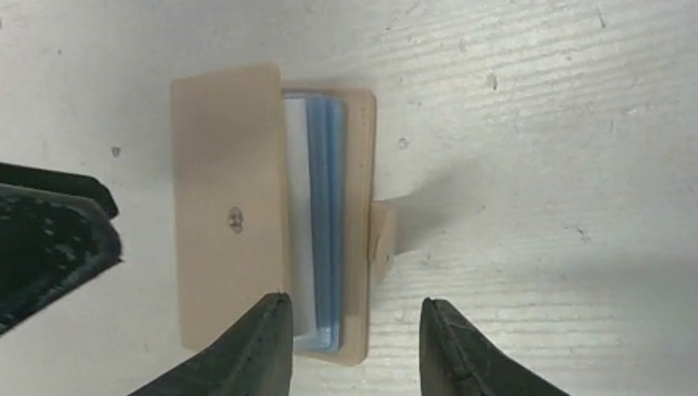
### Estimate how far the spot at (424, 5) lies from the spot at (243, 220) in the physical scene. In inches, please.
~3.8 inches

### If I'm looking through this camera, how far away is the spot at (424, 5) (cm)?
~23.8 centimeters

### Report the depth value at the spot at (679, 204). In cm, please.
~21.1 centimeters

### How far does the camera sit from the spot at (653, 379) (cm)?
~21.9 centimeters

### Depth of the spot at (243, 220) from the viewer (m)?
~0.223 meters

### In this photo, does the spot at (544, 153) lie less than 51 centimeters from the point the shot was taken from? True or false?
True

